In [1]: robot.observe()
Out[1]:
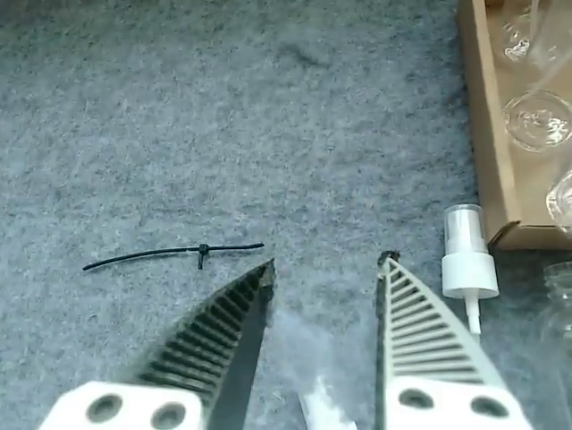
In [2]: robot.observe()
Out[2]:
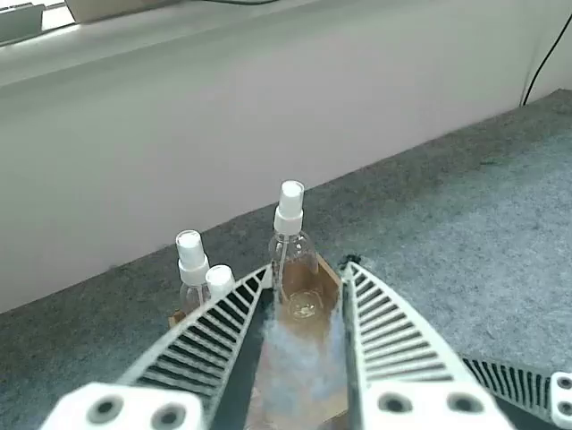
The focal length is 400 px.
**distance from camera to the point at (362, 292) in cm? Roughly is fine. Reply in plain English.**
In this image, the depth of the point at (362, 292) is roughly 11 cm.

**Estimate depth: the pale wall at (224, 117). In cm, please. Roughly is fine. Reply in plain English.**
The pale wall at (224, 117) has a depth from the camera of 47 cm.

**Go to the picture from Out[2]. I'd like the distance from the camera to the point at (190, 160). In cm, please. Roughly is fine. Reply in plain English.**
The camera depth at the point at (190, 160) is 48 cm.

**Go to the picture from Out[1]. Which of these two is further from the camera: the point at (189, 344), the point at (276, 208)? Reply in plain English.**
Looking at the point at (189, 344) and the point at (276, 208), the one further back is the point at (276, 208).

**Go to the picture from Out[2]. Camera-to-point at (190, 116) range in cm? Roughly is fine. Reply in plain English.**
The point at (190, 116) is at a depth of 45 cm.

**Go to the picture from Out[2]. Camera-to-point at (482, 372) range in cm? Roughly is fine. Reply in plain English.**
The range from the camera to the point at (482, 372) is 18 cm.

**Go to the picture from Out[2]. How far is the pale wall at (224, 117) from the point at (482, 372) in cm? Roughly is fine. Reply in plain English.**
The straight-line distance between the pale wall at (224, 117) and the point at (482, 372) is 38 cm.

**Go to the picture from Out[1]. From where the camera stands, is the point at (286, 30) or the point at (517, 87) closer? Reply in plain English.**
Out of the point at (286, 30) and the point at (517, 87), closest to the camera is the point at (517, 87).

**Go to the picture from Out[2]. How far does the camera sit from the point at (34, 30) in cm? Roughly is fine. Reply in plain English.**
From the lens, the point at (34, 30) is about 34 cm away.

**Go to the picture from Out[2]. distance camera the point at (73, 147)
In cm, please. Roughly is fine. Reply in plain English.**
The point at (73, 147) lies at roughly 42 cm from the camera.

